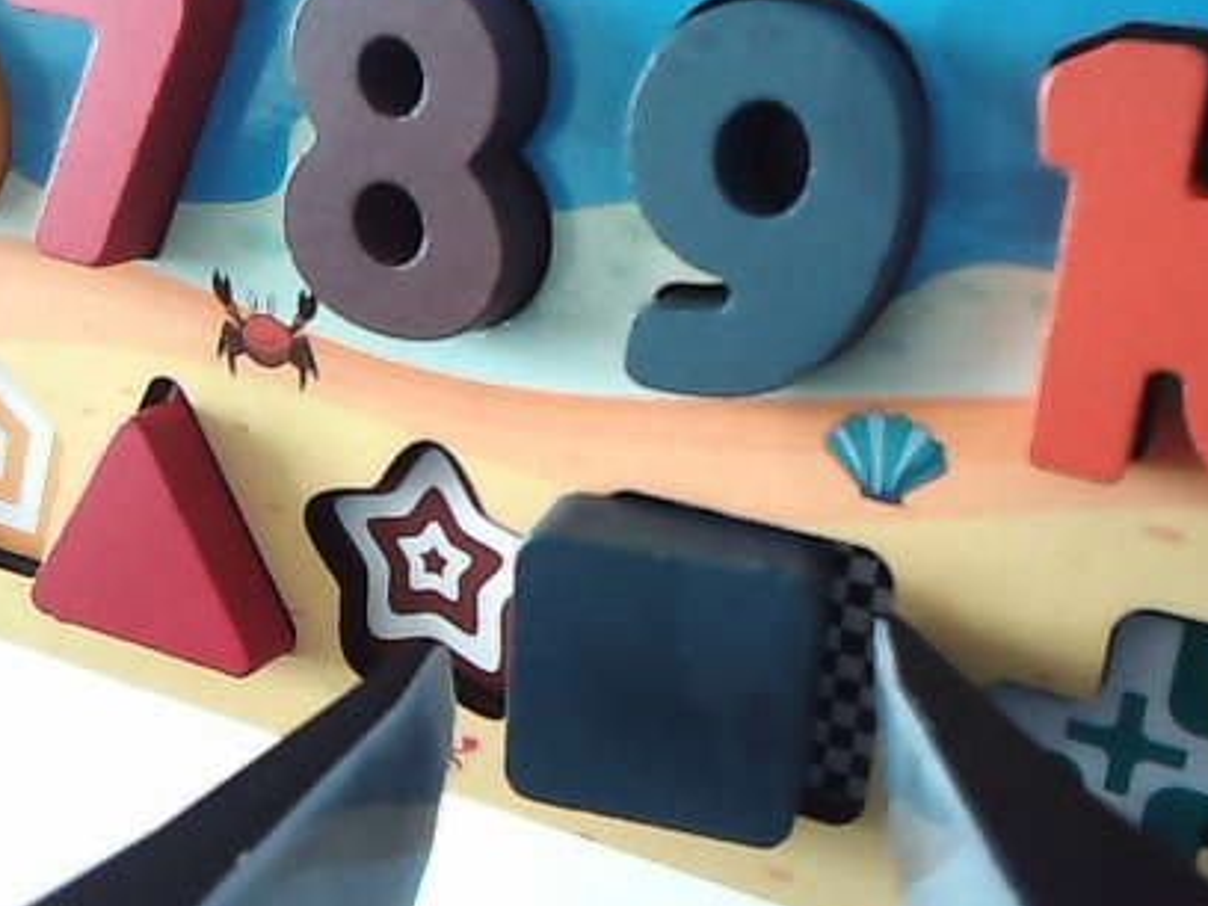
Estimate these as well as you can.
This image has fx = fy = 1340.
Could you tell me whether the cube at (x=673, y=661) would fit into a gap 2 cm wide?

no

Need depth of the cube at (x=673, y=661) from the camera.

That's 14.1 cm.

